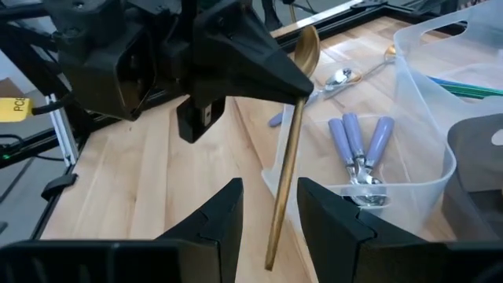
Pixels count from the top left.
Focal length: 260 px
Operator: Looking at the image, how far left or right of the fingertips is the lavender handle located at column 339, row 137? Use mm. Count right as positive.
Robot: 101
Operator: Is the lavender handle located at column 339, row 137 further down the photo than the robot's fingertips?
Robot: no
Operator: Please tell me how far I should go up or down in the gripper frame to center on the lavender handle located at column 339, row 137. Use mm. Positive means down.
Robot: 50
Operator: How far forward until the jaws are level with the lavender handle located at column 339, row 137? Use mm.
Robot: 201
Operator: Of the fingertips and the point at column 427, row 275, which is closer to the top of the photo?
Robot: the fingertips
